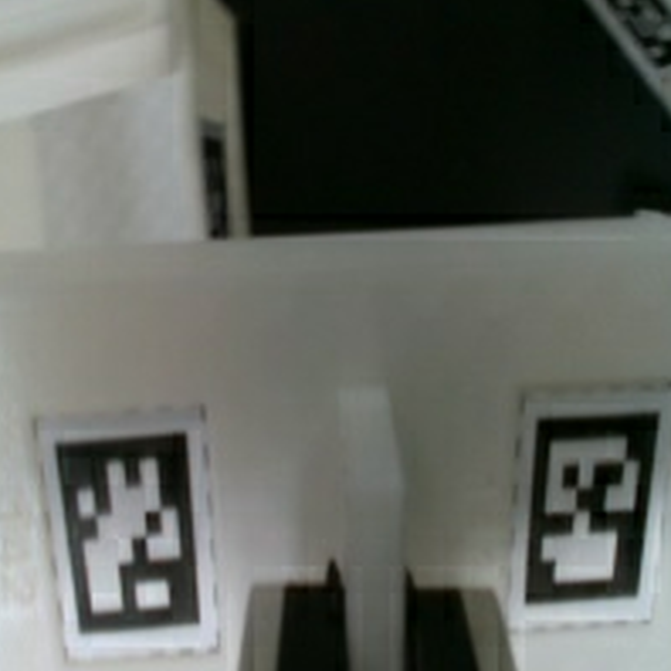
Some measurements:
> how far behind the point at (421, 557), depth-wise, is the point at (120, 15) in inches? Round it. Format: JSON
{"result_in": 1}
